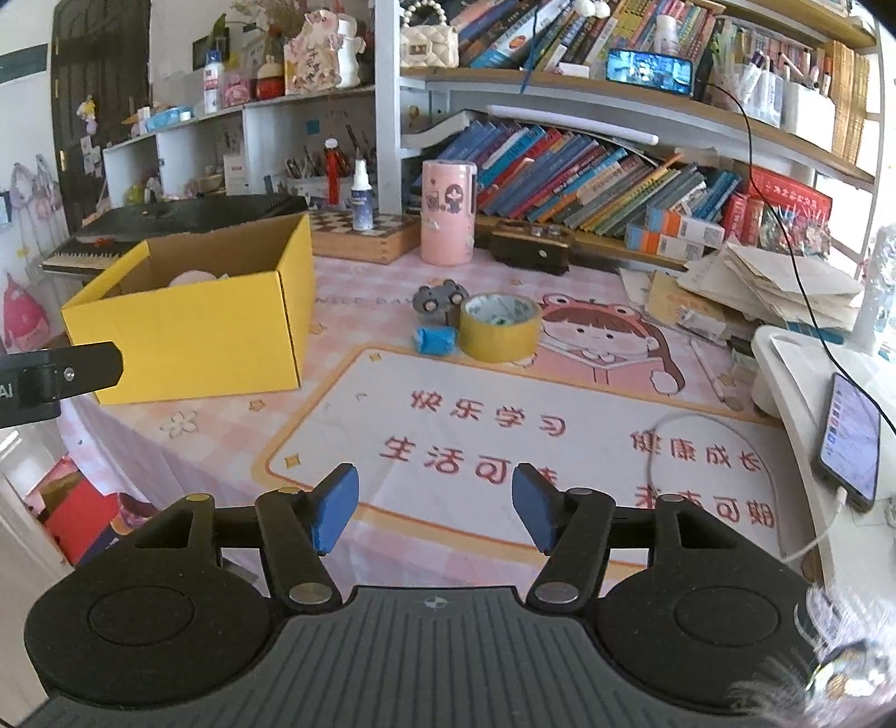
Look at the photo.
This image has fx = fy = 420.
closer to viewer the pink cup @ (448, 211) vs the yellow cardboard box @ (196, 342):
The yellow cardboard box
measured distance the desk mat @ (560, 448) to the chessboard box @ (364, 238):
0.470 m
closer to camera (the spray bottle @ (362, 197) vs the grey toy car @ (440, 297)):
The grey toy car
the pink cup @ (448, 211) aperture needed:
0.083 m
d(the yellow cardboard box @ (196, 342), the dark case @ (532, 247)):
0.503 m
